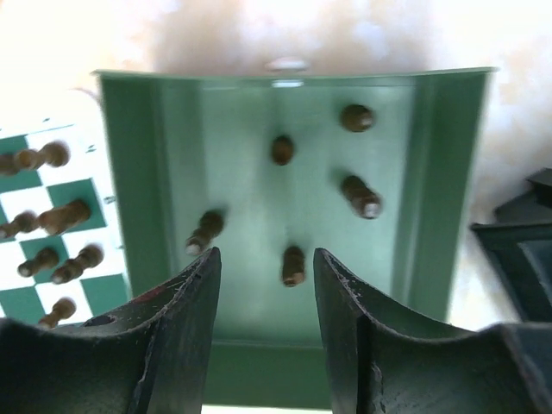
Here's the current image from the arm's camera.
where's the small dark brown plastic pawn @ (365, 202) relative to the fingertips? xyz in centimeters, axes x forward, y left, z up (2.8, -5.1, 2.4)
